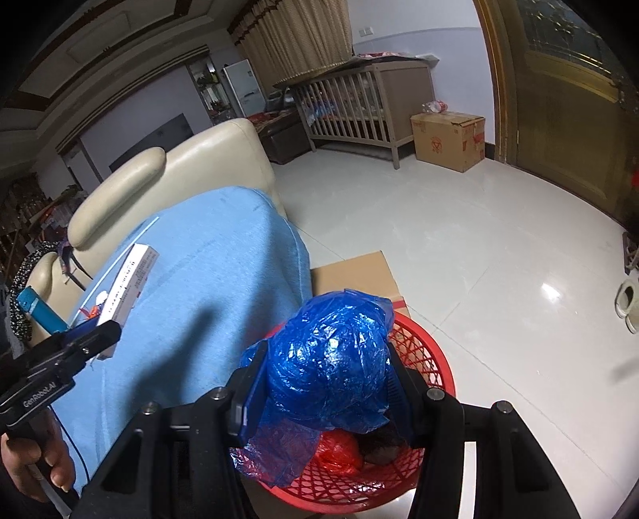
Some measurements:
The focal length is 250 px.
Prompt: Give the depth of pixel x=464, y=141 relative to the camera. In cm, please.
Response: Somewhere near 129.6cm.

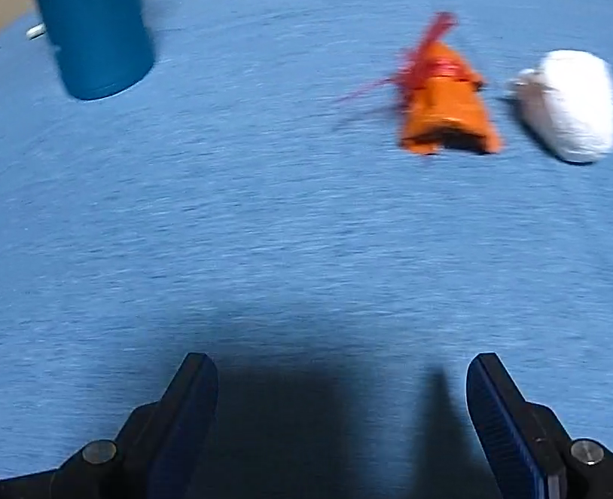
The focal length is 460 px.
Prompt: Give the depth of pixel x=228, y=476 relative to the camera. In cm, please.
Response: Somewhere near 12.2cm.

